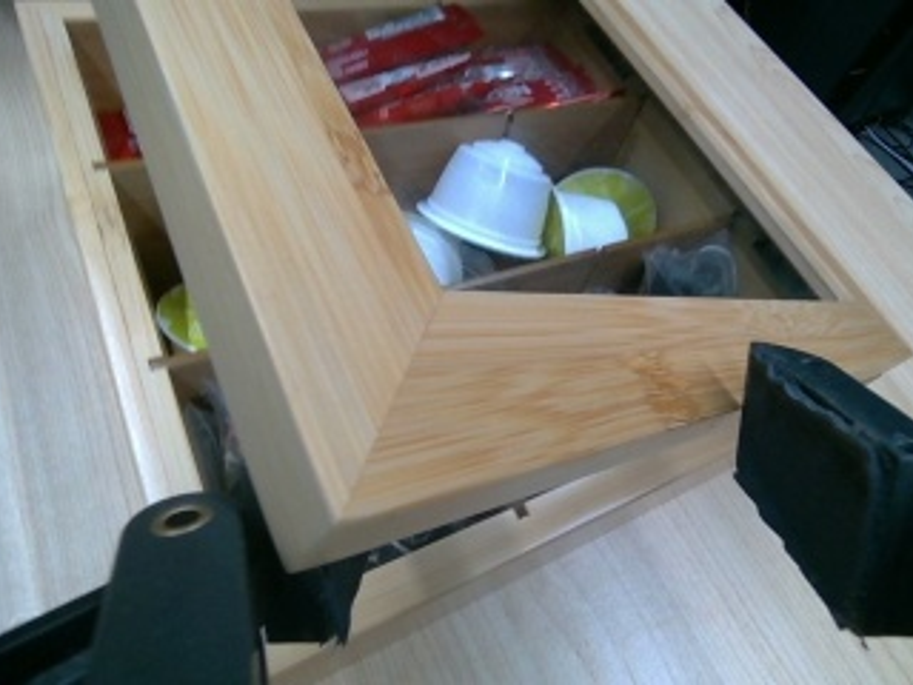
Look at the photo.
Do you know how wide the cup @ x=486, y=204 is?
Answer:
40 millimeters.
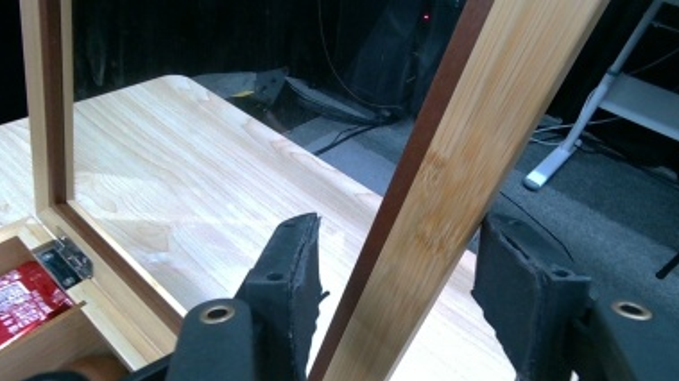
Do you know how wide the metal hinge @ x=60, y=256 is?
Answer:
18 millimeters.
